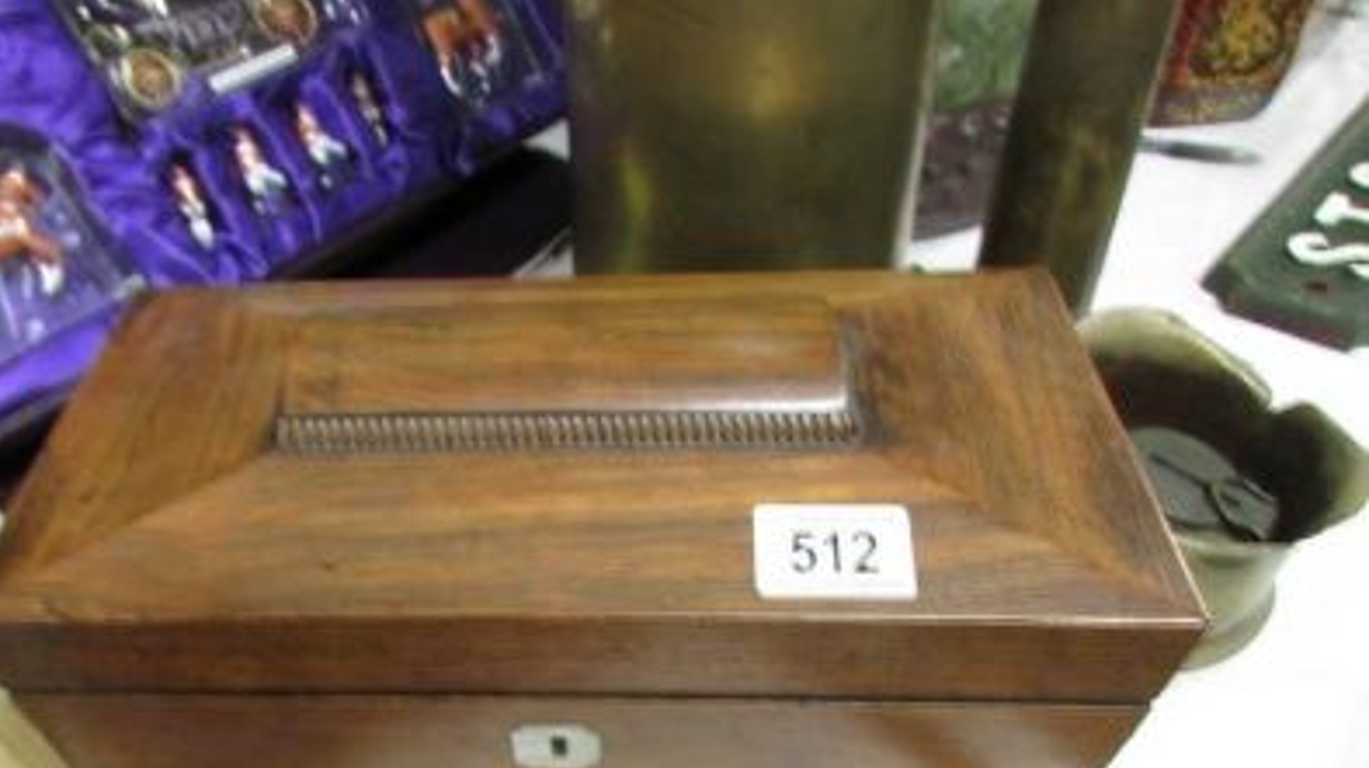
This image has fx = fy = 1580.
The estimated length of the box lid at (581,491) is 29.0 cm.
